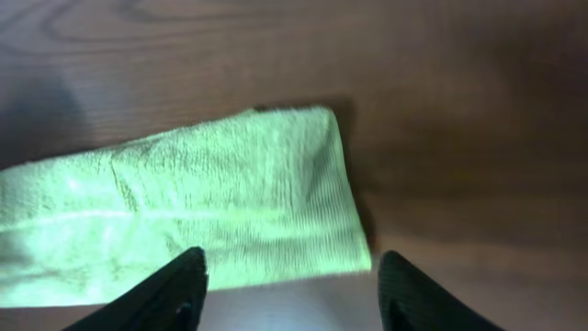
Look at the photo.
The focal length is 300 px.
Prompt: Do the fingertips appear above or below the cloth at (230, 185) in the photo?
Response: below

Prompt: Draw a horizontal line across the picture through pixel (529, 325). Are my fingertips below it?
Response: no

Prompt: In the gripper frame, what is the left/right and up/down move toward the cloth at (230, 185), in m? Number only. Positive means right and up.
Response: [-0.041, -0.023]

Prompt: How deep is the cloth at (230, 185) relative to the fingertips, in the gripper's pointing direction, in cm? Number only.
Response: 10.1

